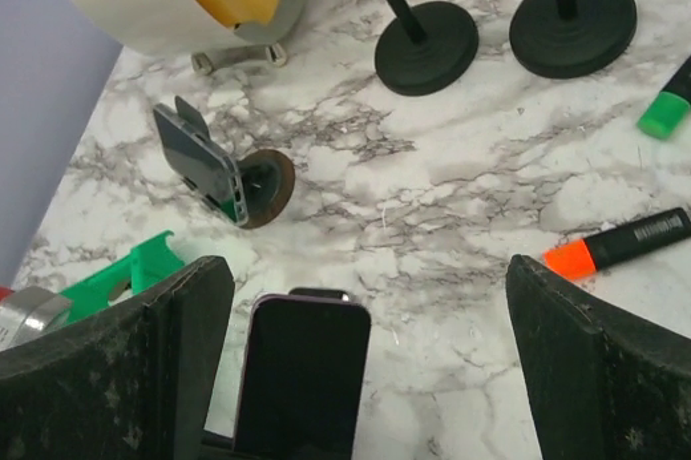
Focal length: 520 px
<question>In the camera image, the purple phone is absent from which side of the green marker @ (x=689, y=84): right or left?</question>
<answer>Right.</answer>
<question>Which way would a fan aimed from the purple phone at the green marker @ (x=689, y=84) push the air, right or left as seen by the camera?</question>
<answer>Right.</answer>
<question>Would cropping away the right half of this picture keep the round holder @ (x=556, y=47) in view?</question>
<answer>No.</answer>
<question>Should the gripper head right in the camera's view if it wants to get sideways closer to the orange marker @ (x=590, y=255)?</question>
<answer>Yes.</answer>
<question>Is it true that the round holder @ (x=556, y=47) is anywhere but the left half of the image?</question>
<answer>Yes.</answer>
